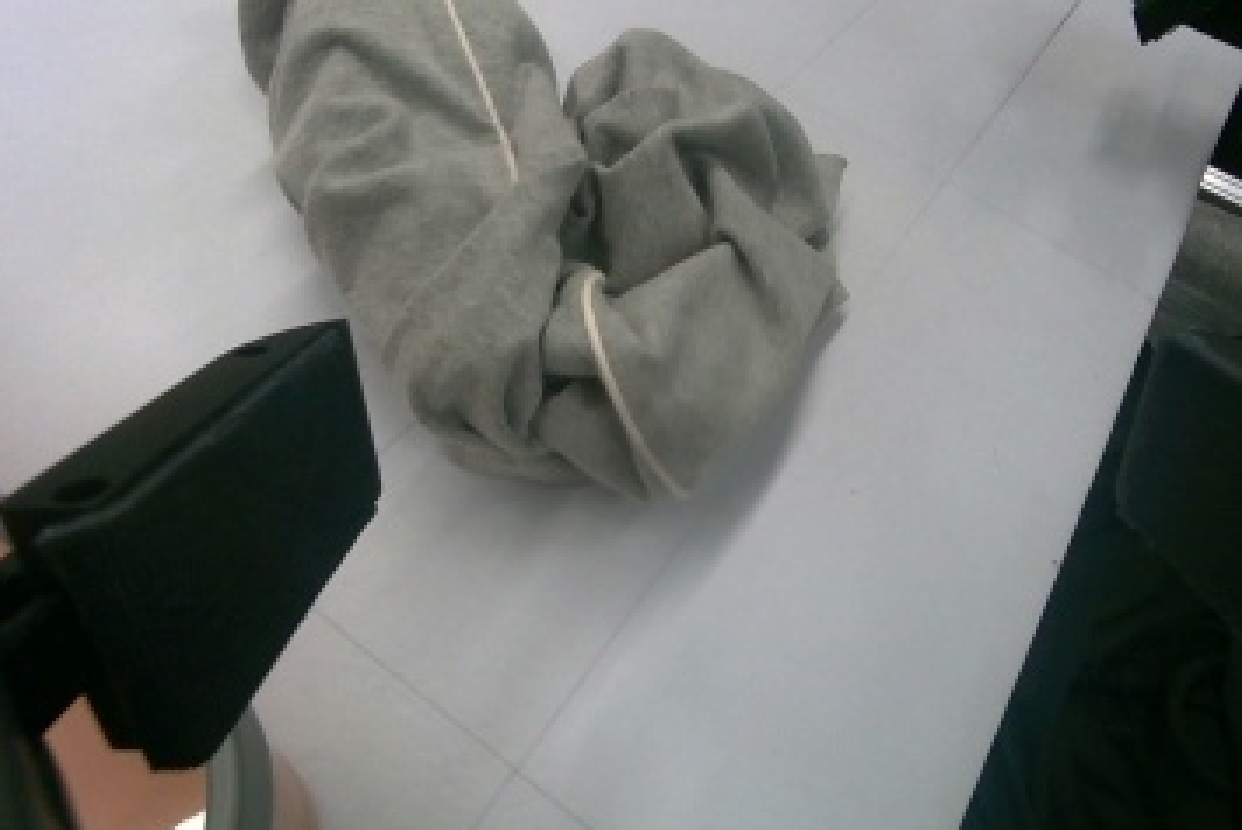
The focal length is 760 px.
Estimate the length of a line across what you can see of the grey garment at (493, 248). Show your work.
Real span ≈ 15.3 cm
Opposite edges: (316, 248), (816, 248)
Span in the image = 816 − 316 = 500 px
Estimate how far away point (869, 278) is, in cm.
31.0
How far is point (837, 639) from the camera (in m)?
0.23
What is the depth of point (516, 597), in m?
0.22
